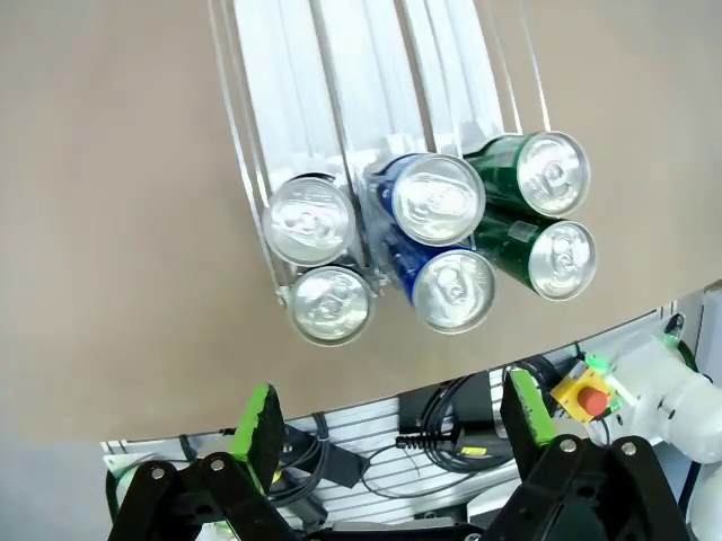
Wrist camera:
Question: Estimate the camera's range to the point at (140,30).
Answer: I'd say 29.2 centimeters.

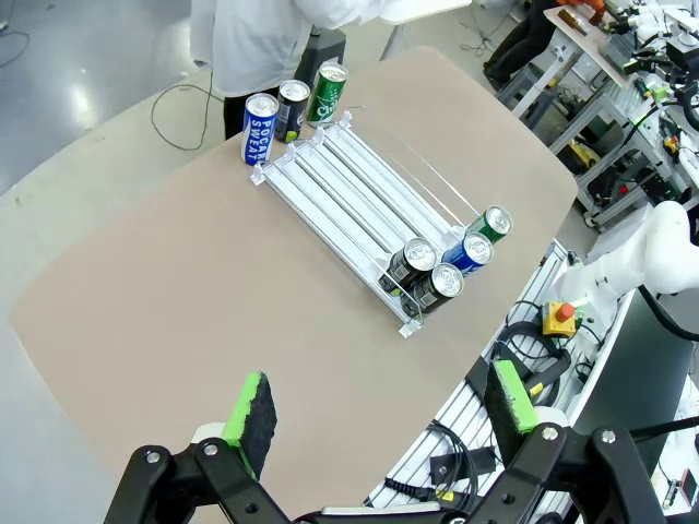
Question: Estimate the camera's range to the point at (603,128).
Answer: I'd say 217.2 centimeters.

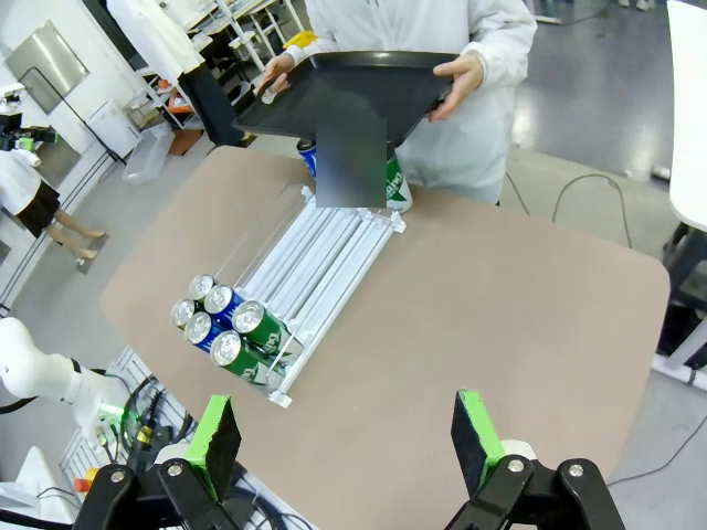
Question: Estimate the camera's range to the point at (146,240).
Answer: I'd say 101.7 centimeters.

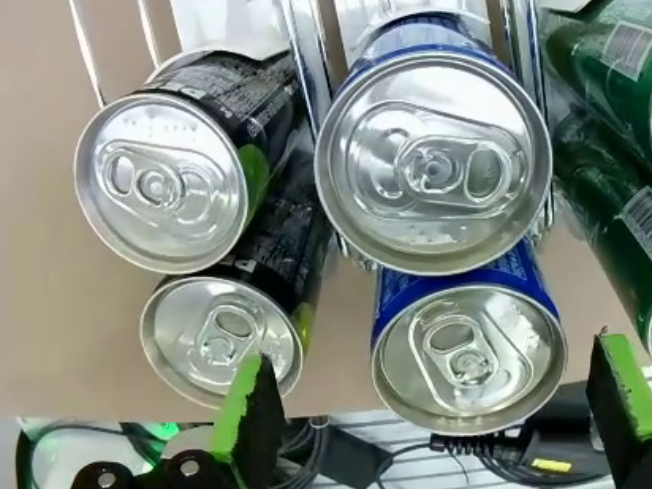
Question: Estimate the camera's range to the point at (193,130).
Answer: I'd say 14.2 centimeters.

